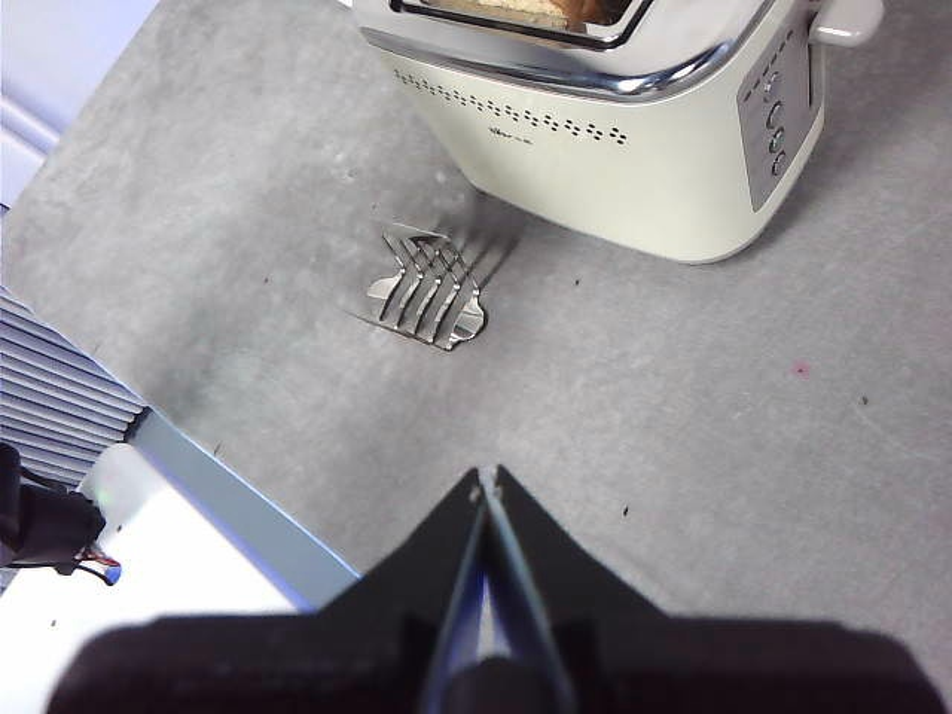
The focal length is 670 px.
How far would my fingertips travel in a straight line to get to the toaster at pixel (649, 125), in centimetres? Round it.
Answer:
Approximately 25 cm
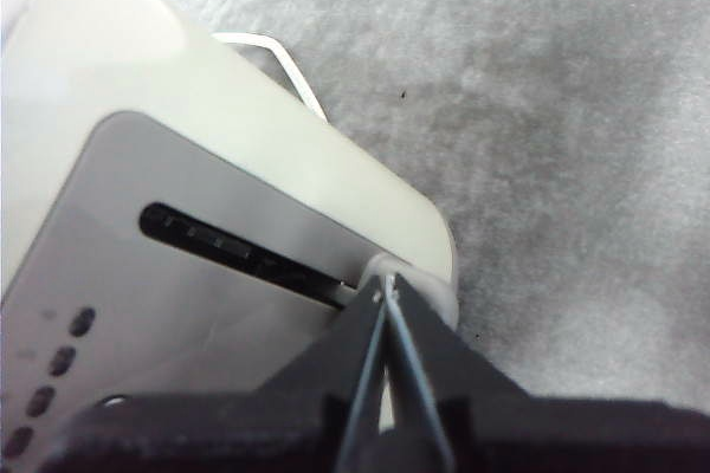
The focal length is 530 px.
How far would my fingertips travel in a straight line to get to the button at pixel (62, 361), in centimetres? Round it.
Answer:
Approximately 7 cm
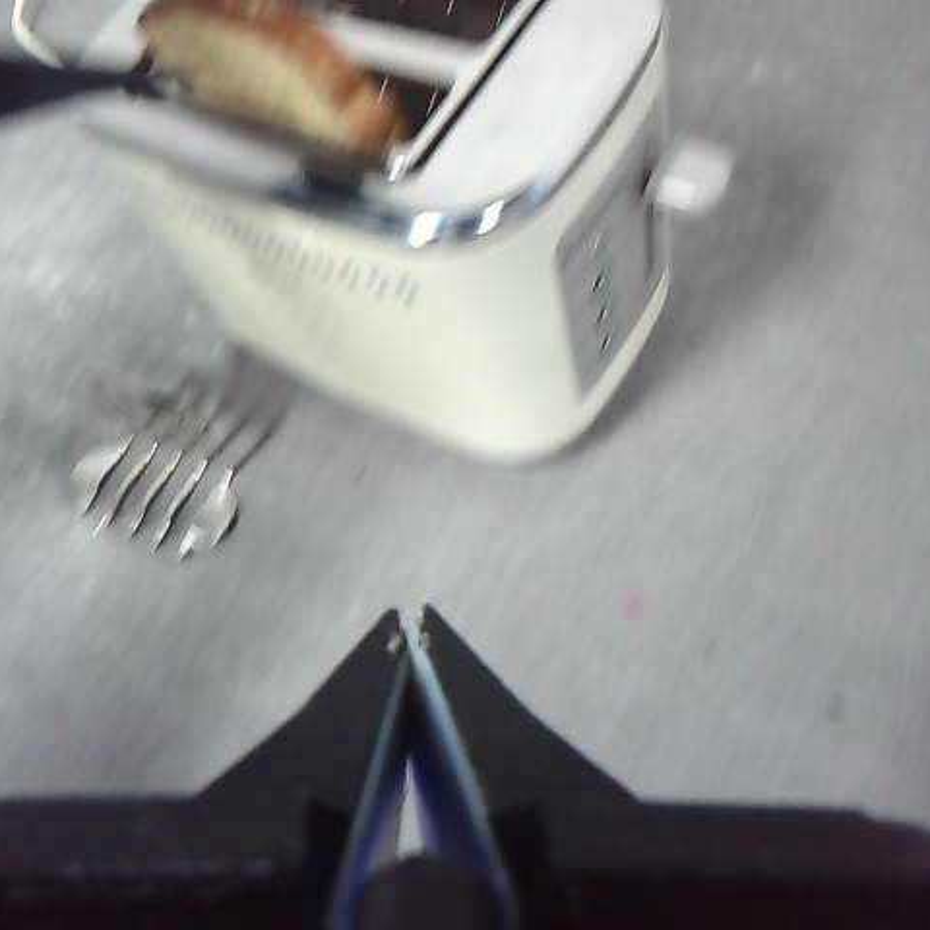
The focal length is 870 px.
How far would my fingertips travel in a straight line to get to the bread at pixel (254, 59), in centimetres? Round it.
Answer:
Approximately 27 cm
